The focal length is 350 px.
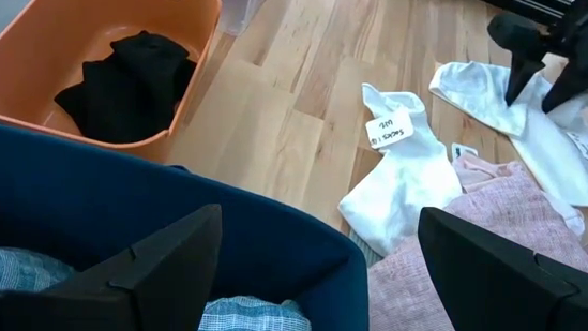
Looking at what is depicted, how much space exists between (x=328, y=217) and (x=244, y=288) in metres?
0.119

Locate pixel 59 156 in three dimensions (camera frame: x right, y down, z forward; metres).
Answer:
(-0.133, -0.005, 0.194)

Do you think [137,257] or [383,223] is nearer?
[137,257]

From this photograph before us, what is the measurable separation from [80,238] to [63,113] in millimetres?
145

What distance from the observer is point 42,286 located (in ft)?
0.591

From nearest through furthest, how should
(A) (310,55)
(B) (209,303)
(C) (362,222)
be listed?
(B) (209,303) < (C) (362,222) < (A) (310,55)

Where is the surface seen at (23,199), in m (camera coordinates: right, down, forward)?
(-0.176, 0.022, 0.221)

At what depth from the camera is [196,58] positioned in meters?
0.394

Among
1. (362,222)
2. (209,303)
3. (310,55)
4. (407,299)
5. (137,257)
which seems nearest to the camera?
(137,257)

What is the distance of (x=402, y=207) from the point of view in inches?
13.79

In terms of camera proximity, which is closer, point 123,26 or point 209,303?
point 209,303

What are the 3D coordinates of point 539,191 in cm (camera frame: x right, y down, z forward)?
(20.3, 2.1, 28.6)

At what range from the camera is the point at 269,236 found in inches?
8.41

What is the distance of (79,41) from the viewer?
0.348 meters

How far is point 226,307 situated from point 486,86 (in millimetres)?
477

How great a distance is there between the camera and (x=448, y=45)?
532 millimetres

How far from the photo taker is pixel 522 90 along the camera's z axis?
46.1 cm

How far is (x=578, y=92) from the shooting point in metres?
0.452

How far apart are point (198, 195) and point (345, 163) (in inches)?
8.49

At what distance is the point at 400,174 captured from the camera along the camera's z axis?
36.2 centimetres

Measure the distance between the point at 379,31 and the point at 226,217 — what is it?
411 mm

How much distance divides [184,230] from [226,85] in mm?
332

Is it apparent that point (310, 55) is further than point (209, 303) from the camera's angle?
Yes
